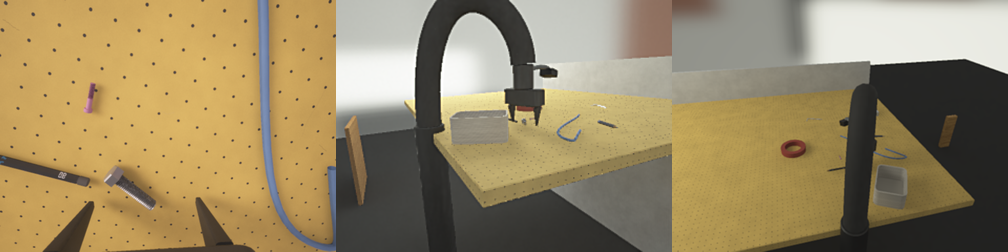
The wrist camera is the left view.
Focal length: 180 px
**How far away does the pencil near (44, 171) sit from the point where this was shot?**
It's 5.8 in away.

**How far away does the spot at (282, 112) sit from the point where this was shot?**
It's 6.0 in away.

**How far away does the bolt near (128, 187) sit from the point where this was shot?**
It's 6.0 in away.

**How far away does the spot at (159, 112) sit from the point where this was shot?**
It's 5.7 in away.

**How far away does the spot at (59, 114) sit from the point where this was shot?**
It's 5.6 in away.

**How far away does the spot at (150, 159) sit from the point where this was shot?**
It's 6.2 in away.

